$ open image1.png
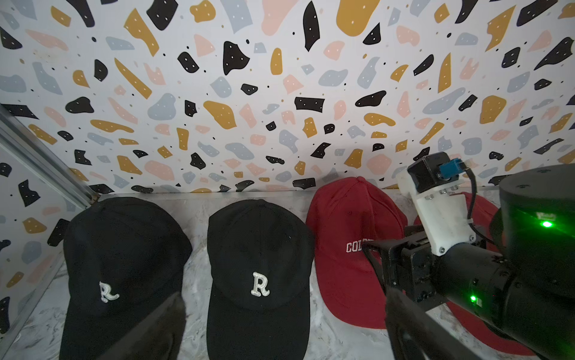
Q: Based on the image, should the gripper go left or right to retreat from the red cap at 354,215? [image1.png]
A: left
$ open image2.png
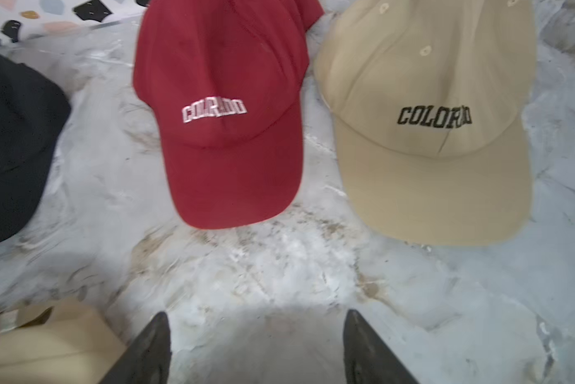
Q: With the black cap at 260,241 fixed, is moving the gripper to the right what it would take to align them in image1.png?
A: no
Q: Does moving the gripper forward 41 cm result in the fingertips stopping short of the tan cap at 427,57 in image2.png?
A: no
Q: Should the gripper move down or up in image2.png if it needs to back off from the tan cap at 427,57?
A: down
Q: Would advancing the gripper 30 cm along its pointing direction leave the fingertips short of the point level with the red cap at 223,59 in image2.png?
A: no
